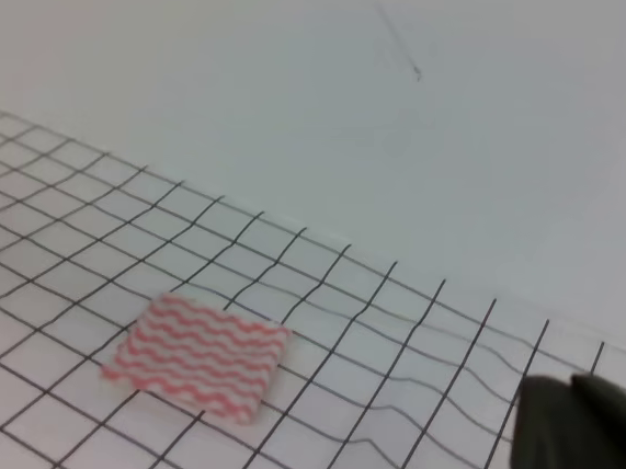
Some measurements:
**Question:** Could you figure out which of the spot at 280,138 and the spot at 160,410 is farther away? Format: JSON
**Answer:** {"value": "spot at 280,138"}

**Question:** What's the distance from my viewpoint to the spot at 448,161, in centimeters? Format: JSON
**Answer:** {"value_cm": 56.9}

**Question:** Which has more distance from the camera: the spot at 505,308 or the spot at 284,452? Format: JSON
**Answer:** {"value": "spot at 505,308"}

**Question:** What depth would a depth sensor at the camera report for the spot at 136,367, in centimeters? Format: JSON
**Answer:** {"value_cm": 47.1}

